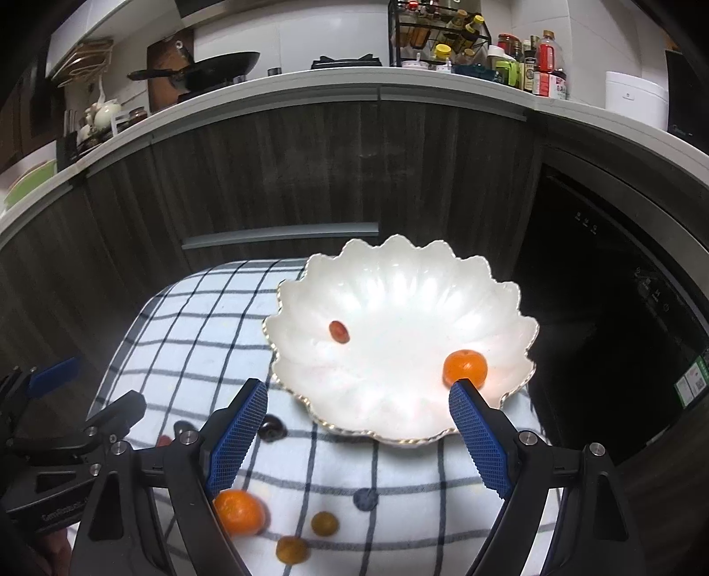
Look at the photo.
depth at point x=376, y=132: 515 mm
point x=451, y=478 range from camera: 199 mm
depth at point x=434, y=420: 235 mm
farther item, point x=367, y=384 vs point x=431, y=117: point x=431, y=117
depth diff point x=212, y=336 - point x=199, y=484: 288 mm
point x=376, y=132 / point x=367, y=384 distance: 522 mm
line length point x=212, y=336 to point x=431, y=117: 600 mm
